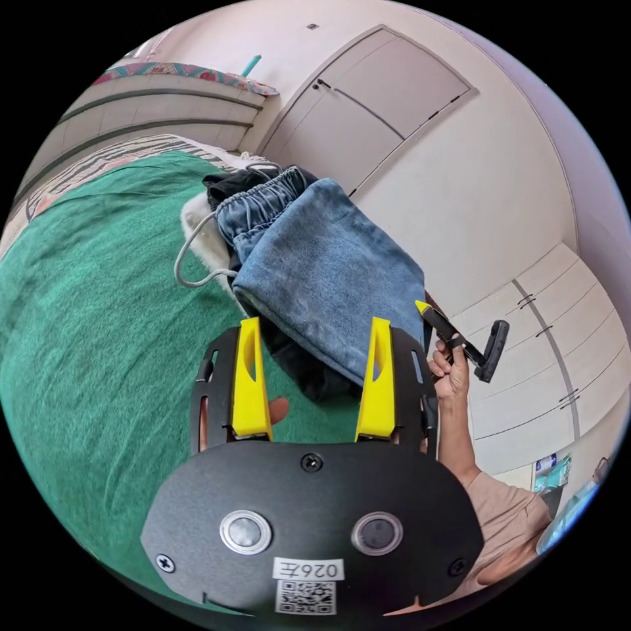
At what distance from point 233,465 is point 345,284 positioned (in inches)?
11.84

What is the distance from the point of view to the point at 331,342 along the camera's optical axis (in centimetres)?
25.5

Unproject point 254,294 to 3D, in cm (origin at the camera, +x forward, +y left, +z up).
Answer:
(19.3, 6.8, 3.0)

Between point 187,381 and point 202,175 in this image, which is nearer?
point 187,381

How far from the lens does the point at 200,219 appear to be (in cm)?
22.4

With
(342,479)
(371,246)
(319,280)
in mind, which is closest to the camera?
(342,479)

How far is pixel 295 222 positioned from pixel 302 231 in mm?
17

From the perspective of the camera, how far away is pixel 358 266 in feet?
1.161

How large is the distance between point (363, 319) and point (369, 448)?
11.05 inches

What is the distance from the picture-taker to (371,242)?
406 millimetres

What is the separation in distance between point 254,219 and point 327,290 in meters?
0.154

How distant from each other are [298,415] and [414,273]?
0.451 meters

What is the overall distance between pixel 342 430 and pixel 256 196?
0.404 meters

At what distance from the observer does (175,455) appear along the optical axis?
13.6cm

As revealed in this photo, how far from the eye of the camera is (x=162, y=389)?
0.534ft

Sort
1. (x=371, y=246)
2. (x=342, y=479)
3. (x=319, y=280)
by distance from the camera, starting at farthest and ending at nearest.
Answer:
1. (x=371, y=246)
2. (x=319, y=280)
3. (x=342, y=479)

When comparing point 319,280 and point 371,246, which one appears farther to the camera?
point 371,246

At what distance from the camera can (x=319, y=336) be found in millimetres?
243

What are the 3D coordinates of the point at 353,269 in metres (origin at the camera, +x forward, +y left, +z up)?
(0.340, -0.069, 0.099)

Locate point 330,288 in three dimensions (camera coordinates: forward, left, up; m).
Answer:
(0.290, -0.022, 0.053)

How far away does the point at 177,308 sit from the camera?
8.39 inches

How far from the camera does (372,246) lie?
15.99 inches
